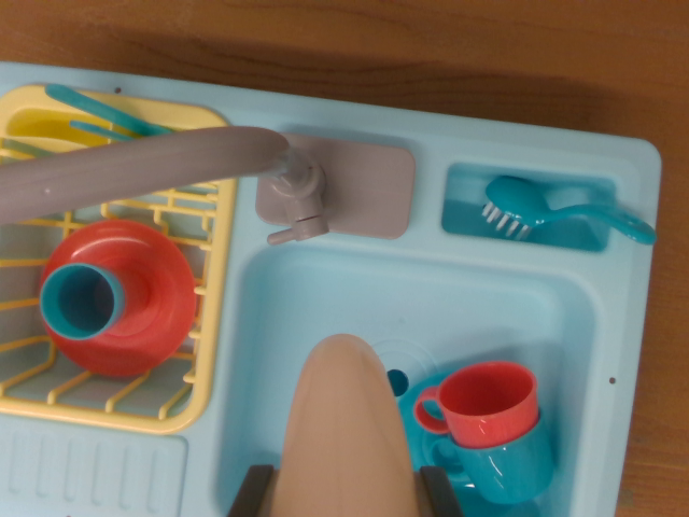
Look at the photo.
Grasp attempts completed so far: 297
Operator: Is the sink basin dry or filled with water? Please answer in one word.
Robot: Dry
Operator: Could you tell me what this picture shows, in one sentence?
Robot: A light blue toy kitchen sink on a wooden surface, seen from above, with a grey faucet, a yellow dish rack, a brush and some colourful toy dishes.
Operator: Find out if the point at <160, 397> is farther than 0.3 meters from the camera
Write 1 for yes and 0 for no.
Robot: 1
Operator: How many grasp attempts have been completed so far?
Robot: So far, 297 grasp attempts have been completed.
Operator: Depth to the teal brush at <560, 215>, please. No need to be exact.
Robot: 0.37 meters.
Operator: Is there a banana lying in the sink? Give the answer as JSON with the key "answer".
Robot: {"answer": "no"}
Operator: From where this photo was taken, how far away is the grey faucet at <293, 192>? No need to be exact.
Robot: 0.31 meters.
